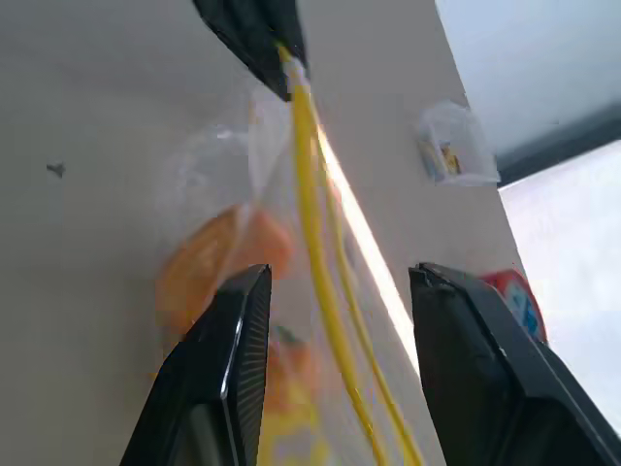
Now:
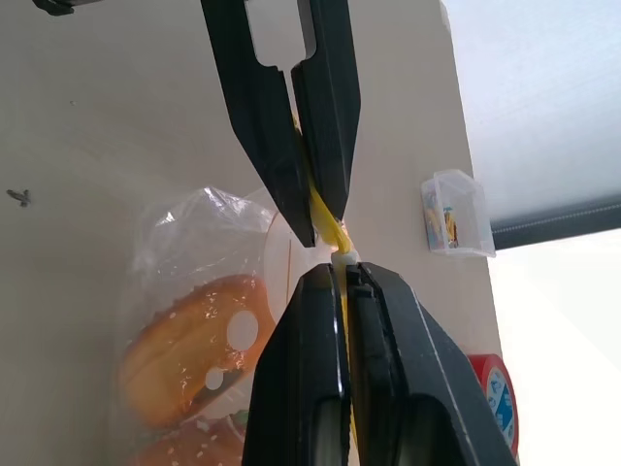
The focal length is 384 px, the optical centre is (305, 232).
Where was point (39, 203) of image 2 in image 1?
[71, 172]
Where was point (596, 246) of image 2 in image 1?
[610, 155]
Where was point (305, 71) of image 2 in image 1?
moved
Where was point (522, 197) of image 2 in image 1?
[527, 123]
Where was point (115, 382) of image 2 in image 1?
[160, 305]
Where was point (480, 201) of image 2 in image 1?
[475, 127]
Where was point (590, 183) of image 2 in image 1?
[595, 93]
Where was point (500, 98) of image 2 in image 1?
[489, 27]
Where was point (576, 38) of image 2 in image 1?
out of view
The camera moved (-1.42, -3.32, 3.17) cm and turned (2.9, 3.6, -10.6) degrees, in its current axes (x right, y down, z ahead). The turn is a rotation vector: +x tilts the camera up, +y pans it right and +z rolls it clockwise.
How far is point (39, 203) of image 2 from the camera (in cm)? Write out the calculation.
In image 1: (71, 172)
Lens distortion: small
With the camera's turn undone = (71, 172) rotated by (-2.9, -3.6, 10.6) degrees = (53, 144)
Disparity in y = 144 - 203 = -59 px
Pixels from centre = 144 - 232 = -88 px
Depth = (focal length * move down - pixels from centre * move ahead) / disparity = (384 * (-3.32) - (-88) * 3.17) / (-59) = (-1274.88 - (-278.96)) / (-59) = -995.92 / (-59) = 16.9 cm
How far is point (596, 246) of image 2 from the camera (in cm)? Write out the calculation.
In image 1: (610, 155)
Lens distortion: small
With the camera's turn undone = (610, 155) rotated by (-2.9, -3.6, 10.6) degrees = (578, 230)
Disparity in x = 578 - 596 = -18 px
Pixels from centre = 578 - 305 = 273 px
Depth = (focal length * move right - pixels from centre * move ahead) / disparity = (384 * (-1.42) - 273 * 3.17) / (-18) = (-545.28 - 865.41) / (-18) = -1410.69 / (-18) = 78.4 cm
